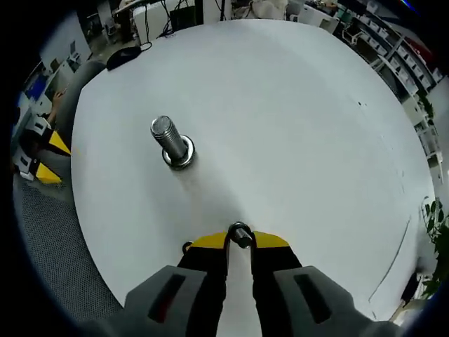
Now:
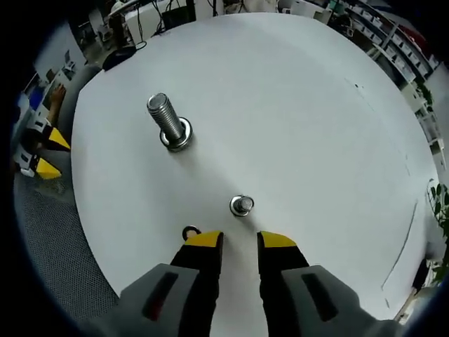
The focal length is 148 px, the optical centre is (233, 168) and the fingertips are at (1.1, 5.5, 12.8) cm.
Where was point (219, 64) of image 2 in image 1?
[225, 73]
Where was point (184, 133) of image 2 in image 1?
[187, 152]
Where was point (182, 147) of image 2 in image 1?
[184, 166]
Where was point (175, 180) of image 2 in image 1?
[176, 198]
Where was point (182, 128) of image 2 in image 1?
[184, 147]
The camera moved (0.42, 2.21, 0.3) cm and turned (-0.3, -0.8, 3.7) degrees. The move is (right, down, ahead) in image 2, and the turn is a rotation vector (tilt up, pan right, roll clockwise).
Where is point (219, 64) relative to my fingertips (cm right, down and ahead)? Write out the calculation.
In image 1: (225, 73)
Lens distortion: too large to triangulate
Depth by eye ≈ 20.0 cm
Right of the camera ≈ -2.4 cm
Down from the camera ≈ -17.2 cm
Offset = (right, down, depth) − fingertips = (-2.4, -17.2, 20.0) − (1.1, 5.5, 12.8) = (-3.5, -22.7, 7.2) cm
Between the fingers? no
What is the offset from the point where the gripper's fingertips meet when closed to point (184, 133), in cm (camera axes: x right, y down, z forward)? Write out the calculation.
In image 1: (187, 152)
Lens distortion: too large to triangulate
Depth by eye ≈ 14.4 cm
Right of the camera ≈ -5.0 cm
Down from the camera ≈ -3.6 cm
Offset = (right, down, depth) − fingertips = (-5.0, -3.6, 14.4) − (1.1, 5.5, 12.8) = (-6.1, -9.1, 1.6) cm
Between the fingers? no
